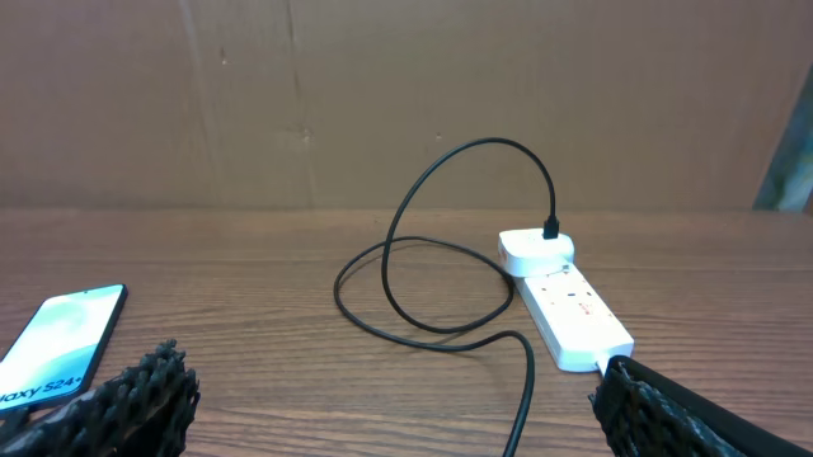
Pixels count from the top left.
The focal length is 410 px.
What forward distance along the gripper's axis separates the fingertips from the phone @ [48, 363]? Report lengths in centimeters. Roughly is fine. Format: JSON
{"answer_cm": 19}
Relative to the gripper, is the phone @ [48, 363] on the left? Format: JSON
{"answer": true}
